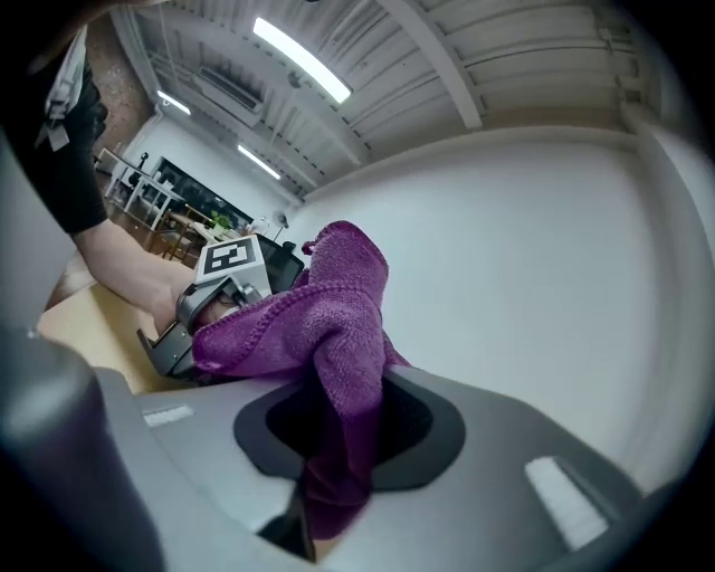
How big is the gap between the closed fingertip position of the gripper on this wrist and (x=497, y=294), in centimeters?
82.6

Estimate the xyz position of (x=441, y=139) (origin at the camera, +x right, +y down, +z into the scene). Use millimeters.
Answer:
(928, -1559, 1408)

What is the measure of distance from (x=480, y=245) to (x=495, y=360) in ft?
1.894

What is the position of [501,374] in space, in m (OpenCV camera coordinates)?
(0.555, 0.358, 0.486)

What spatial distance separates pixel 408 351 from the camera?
800 millimetres

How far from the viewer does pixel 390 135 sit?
1735mm

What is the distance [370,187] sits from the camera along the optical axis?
1.938 meters

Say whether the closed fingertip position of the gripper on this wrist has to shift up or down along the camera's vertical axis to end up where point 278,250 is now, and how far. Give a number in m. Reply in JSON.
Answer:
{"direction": "up", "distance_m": 0.323}

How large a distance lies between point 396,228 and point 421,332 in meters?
0.844

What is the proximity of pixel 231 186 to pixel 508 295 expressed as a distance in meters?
5.051

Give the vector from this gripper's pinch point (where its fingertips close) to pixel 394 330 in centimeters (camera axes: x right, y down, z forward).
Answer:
(22.1, 21.9, 81.3)

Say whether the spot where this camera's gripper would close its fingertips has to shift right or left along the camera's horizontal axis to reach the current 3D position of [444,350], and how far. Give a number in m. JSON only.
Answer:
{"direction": "right", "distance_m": 0.403}

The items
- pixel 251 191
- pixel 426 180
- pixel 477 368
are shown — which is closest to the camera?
pixel 477 368

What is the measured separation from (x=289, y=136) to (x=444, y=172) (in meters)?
3.008

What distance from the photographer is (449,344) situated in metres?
0.685

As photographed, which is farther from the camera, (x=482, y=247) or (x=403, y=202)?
(x=403, y=202)

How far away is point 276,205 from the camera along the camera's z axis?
3.904 m

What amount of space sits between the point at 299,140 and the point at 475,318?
12.117ft

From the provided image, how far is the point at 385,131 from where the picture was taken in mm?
1698

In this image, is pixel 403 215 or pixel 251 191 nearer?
pixel 403 215

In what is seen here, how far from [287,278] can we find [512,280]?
156.4 centimetres

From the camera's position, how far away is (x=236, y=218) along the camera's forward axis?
3.411 metres

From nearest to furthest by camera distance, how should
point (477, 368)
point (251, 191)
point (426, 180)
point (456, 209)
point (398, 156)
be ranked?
point (477, 368) → point (456, 209) → point (426, 180) → point (398, 156) → point (251, 191)

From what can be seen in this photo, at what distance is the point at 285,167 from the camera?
323.9cm

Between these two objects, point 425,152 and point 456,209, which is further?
point 425,152

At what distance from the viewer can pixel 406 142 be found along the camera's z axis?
5.627 feet

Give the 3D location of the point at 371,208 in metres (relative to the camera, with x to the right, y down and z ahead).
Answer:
(0.153, -0.765, 1.678)
